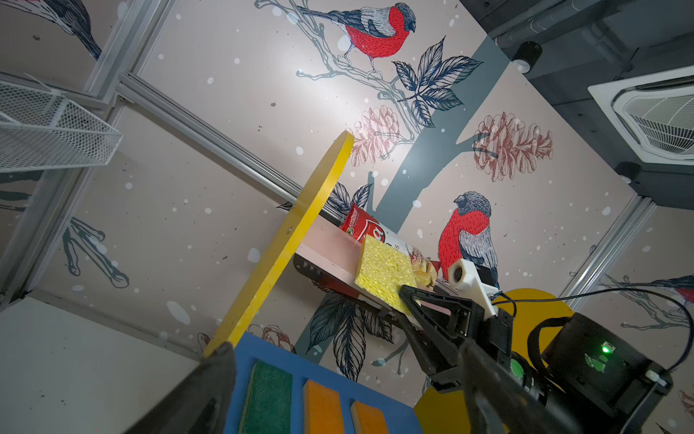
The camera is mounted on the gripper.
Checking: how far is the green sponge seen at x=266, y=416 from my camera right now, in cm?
35.1 centimeters
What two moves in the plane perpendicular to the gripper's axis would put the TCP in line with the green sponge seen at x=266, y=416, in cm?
left 11.2 centimeters, down 31.6 centimeters
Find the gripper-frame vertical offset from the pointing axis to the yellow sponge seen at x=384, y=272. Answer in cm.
down 12.4 centimeters
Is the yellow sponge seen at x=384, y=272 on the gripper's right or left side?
right
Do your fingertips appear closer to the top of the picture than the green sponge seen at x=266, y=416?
yes
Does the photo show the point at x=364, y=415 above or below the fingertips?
below
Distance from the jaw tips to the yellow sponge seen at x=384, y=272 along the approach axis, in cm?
19.3 centimeters
